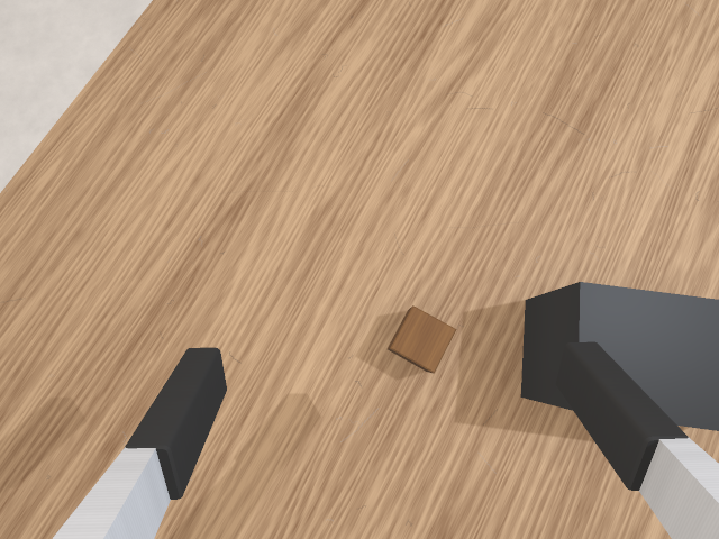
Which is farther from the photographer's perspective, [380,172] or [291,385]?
[380,172]

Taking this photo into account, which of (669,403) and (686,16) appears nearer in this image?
(669,403)

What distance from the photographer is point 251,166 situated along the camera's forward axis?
0.24 m

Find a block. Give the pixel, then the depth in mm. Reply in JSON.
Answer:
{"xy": [636, 339], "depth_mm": 165}

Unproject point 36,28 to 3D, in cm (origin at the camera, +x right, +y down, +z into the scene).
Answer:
(-98.2, -73.3, 122.6)

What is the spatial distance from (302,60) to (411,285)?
160mm

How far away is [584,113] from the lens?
250 millimetres

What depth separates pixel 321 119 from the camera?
0.25 m

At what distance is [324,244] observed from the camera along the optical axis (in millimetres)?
232

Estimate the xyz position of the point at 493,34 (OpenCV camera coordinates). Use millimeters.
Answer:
(87, -153, 261)

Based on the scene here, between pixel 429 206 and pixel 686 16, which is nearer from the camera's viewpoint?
pixel 429 206

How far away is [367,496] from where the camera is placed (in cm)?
20.4

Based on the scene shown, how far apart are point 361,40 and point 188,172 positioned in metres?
0.14

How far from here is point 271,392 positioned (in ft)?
0.70

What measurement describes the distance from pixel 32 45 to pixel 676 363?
5.541 ft

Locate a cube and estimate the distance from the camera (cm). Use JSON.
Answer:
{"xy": [421, 339], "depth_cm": 19.7}

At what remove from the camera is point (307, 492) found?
8.05 inches

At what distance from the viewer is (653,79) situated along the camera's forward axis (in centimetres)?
25.5

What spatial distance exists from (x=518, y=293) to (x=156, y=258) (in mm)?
205
